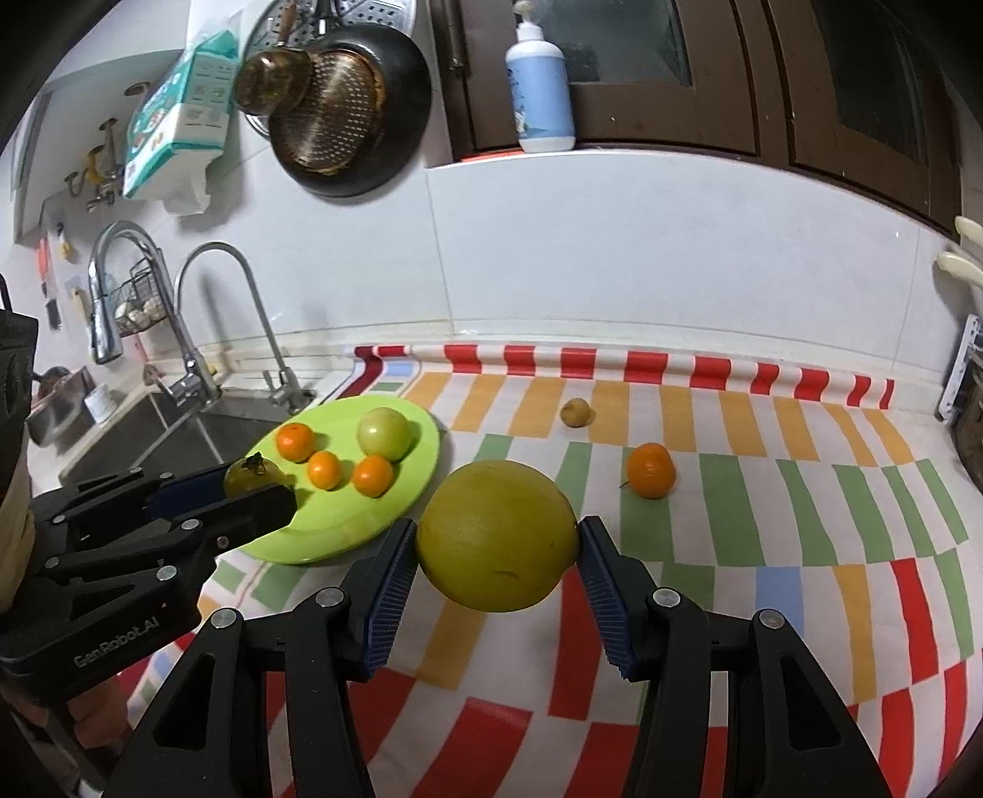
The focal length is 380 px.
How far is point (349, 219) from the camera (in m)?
0.39
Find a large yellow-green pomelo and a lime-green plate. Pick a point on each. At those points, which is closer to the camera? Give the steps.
Large yellow-green pomelo: at (496, 536), depth ~ 9.8 cm
Lime-green plate: at (332, 522), depth ~ 27.7 cm
Compare the depths: 9.8 < 27.7
Closer: large yellow-green pomelo
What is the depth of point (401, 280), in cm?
43.0
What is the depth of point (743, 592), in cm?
18.8
